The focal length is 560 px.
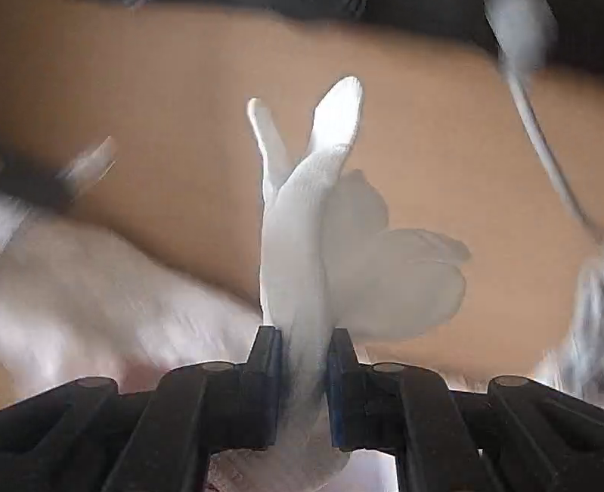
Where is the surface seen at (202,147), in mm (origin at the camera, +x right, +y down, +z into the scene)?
(-70, -69, 385)

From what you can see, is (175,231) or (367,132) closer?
(367,132)

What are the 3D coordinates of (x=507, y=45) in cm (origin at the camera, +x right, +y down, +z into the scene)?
(10.0, -9.5, 24.2)

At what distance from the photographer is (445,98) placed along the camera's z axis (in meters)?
0.319

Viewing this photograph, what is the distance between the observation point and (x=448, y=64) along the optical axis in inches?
12.19

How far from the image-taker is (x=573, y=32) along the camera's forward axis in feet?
0.871

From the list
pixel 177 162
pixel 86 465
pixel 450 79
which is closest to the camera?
pixel 86 465

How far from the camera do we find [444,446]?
70mm

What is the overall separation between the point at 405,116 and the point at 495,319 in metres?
0.153

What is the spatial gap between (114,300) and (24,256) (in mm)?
93

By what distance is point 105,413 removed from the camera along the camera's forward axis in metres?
0.079

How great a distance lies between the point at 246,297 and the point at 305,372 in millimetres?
308

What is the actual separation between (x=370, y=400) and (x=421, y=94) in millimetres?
265

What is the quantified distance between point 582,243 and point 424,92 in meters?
0.140

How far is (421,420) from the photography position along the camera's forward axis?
0.255 ft

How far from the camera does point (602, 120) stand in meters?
0.290

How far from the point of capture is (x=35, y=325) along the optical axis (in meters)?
0.421

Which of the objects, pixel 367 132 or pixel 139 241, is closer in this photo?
pixel 367 132

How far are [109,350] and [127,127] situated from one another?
17.2 cm

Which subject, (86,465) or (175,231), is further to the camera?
(175,231)

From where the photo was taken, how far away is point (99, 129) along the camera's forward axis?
0.406 meters

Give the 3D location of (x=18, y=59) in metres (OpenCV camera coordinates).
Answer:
(-0.240, -0.154, 0.406)

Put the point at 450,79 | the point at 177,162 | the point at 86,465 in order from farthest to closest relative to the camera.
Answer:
the point at 177,162, the point at 450,79, the point at 86,465
